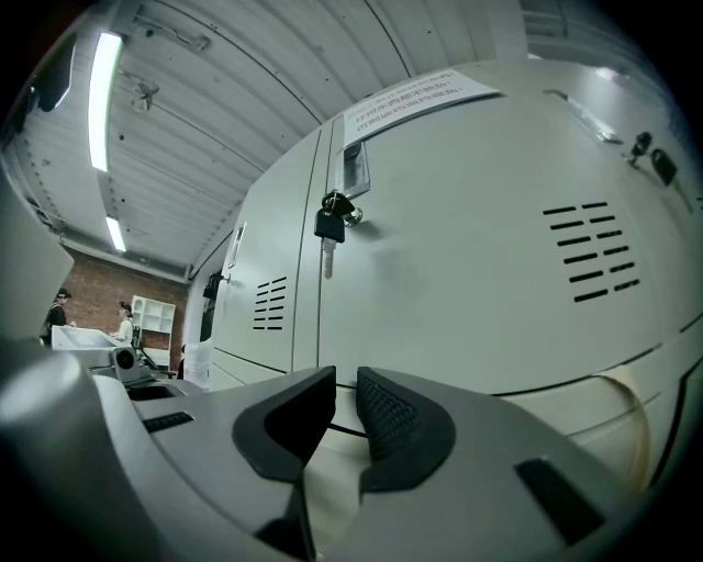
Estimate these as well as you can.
Of the surface at <229, 240> and the surface at <211, 383>, the shallower in depth is the surface at <211, 383>.
Relative to the camera, the surface at <207, 242> sits at a depth of 238.0 centimeters.
The surface at <296, 313> has a depth from the camera of 15.0 centimeters.
Of the surface at <341, 279> and the surface at <191, 300>, the shallower in depth is the surface at <341, 279>.
